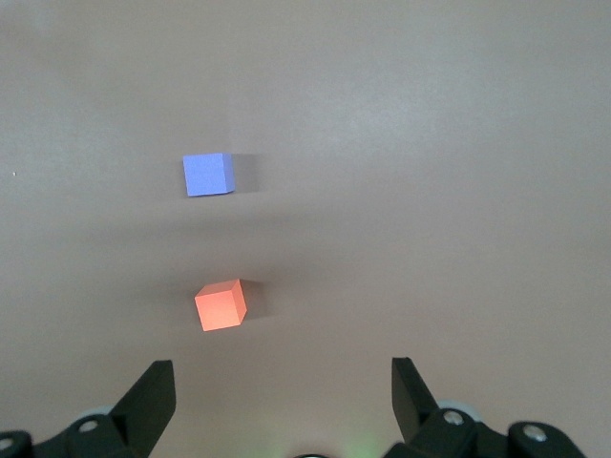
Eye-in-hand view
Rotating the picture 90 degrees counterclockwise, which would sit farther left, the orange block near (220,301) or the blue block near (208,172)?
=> the blue block
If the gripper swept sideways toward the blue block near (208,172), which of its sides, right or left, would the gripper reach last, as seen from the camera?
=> left
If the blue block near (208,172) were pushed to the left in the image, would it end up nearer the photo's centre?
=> no
